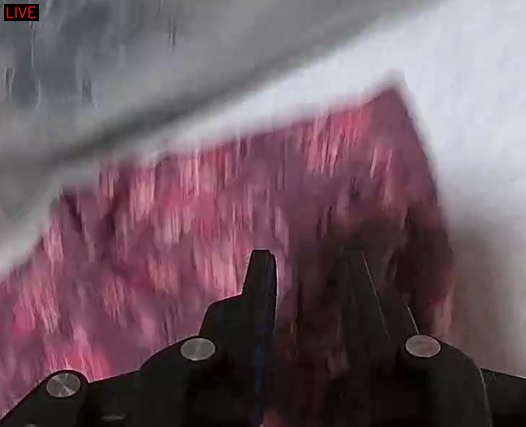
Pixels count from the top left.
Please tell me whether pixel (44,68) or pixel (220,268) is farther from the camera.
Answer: pixel (44,68)
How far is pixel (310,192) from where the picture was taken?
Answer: 207 millimeters
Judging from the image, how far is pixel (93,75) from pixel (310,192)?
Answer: 219 millimeters
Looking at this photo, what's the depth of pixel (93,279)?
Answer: 255 millimeters
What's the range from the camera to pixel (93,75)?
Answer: 324 millimeters
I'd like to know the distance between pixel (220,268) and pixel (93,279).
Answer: 96 millimeters
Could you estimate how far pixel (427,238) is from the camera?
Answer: 161 millimeters
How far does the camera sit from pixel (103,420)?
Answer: 73 millimeters
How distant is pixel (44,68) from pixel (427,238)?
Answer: 326 millimeters
